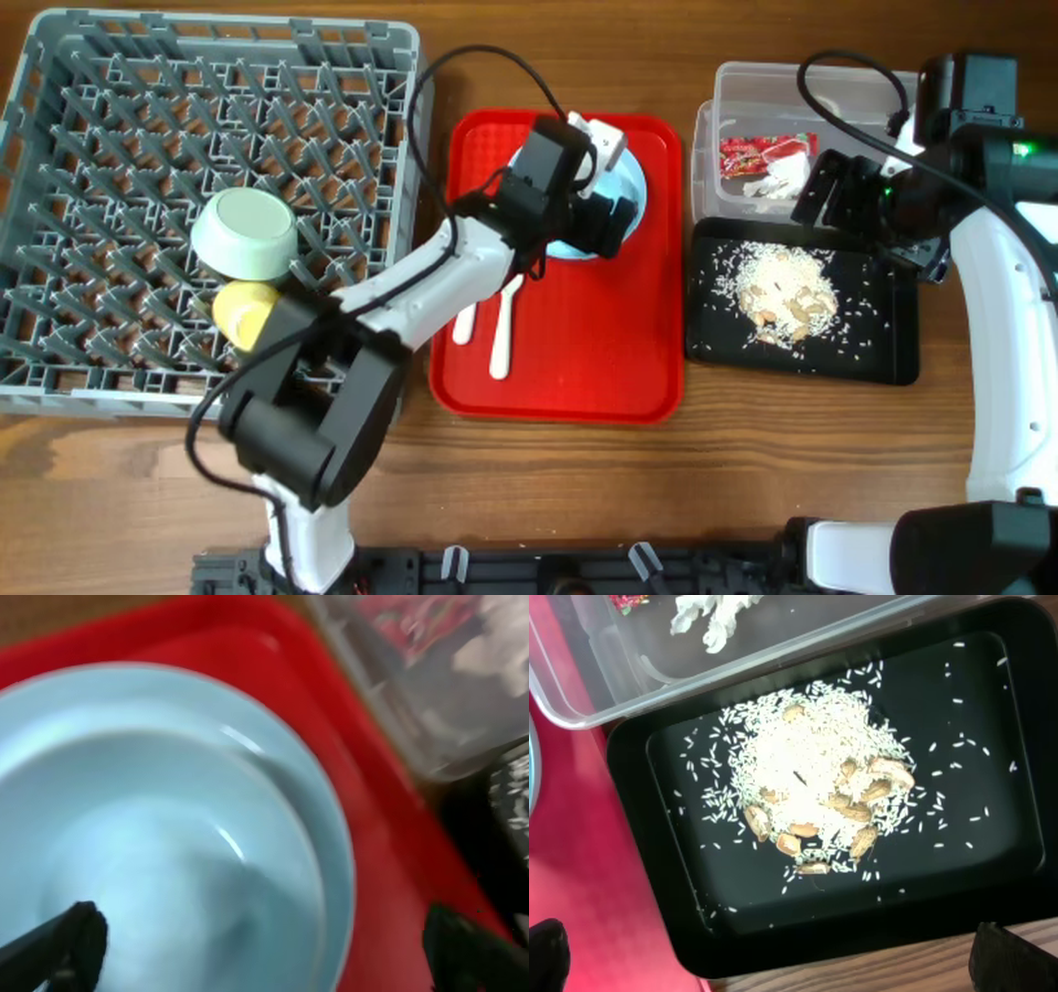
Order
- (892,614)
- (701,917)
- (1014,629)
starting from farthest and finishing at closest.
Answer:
(701,917) → (1014,629) → (892,614)

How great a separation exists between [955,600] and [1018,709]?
7.8cm

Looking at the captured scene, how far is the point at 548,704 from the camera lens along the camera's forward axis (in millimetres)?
191

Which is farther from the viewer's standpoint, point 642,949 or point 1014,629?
point 642,949

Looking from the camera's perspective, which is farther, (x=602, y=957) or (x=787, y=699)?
(x=602, y=957)

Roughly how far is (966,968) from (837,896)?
106 millimetres

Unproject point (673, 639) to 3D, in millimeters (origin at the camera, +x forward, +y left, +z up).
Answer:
(274, 80, 103)

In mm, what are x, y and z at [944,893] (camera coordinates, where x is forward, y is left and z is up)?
(299, -104, -70)

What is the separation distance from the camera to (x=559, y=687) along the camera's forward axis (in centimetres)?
20.0

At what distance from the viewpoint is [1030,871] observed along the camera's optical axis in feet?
0.95

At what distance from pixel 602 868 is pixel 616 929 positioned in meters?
0.05

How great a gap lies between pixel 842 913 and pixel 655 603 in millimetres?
250

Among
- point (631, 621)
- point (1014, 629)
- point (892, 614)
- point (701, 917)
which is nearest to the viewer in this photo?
point (892, 614)

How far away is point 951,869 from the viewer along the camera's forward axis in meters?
0.29

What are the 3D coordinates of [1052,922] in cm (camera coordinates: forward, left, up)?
(29.8, -17.6, -8.8)

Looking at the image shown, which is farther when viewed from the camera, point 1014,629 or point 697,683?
point 1014,629

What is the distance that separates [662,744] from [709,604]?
0.10 m

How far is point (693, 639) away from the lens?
27.3 centimetres

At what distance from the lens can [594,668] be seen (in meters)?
0.28

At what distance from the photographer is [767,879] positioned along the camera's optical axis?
1.011 feet

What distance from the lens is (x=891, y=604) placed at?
0.18 metres

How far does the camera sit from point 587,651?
277 millimetres

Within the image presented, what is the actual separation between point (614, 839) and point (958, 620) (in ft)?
0.91
